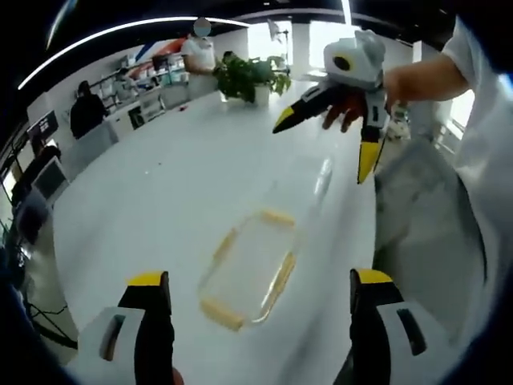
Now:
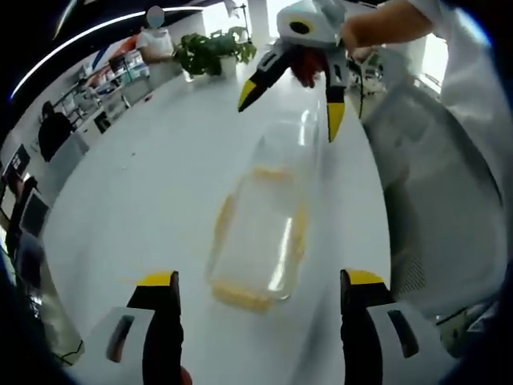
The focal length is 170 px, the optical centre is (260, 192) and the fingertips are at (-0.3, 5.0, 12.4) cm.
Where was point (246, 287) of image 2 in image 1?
[229, 307]
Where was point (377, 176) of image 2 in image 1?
[374, 234]
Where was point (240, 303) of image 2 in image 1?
[220, 319]
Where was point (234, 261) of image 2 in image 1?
[225, 285]
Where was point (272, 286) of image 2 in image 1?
[252, 311]
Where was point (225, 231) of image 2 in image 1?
[223, 258]
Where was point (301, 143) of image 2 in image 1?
[313, 191]
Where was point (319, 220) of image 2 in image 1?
[306, 268]
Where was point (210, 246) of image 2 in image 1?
[207, 267]
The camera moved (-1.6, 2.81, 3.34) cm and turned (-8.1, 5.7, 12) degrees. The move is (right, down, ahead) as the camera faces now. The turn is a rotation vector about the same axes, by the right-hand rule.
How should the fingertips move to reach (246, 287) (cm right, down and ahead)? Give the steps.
Same point in image 1: (229, 307)
Lens distortion: too large to triangulate
Depth ≈ 17.7 cm
Right of the camera ≈ -1.6 cm
Down from the camera ≈ 11.0 cm
Offset = (right, down, depth) - fingertips = (-1.6, 11.0, 17.7) - (-0.3, 5.0, 12.4) = (-1.3, 6.0, 5.3) cm
Is that point where the fingertips would close? no
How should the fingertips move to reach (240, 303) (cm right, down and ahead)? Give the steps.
Same point in image 1: (220, 319)
Lens distortion: significant, but it mostly cancels in the depth
Without the rotation = (220, 319) rotated by (8.1, -5.7, -12) degrees = (230, 294)
Disparity in x = 230 - 240 = -10 px
Pixels from centre = 230 - 260 = -30 px
Depth = (focal length × move right - pixels from centre × move ahead) / disparity = (170 × (-1.6) - (-30) × 3.34) / (-10) = (-272 - (-100.2)) / (-10) = -171.8 / (-10) = 17.2 cm
Right of the camera ≈ -2.4 cm
Down from the camera ≈ 13.3 cm
Offset = (right, down, depth) - fingertips = (-2.4, 13.3, 17.2) - (-0.3, 5.0, 12.4) = (-2.1, 8.3, 4.8) cm
Is that point where the fingertips would close? no
